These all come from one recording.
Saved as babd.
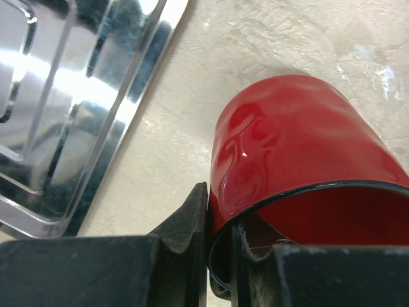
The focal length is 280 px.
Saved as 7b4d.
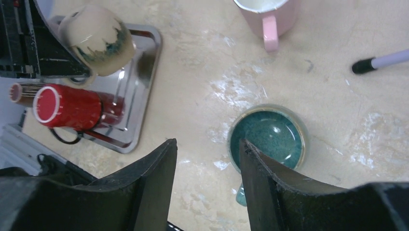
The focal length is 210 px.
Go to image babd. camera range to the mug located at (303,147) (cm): 10.4
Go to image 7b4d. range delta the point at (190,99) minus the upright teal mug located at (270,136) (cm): 6.1
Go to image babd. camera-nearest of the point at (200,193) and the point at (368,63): point at (200,193)
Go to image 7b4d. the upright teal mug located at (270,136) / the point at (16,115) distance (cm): 69.2
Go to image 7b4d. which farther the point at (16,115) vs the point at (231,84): point at (16,115)
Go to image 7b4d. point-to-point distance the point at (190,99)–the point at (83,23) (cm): 19.7
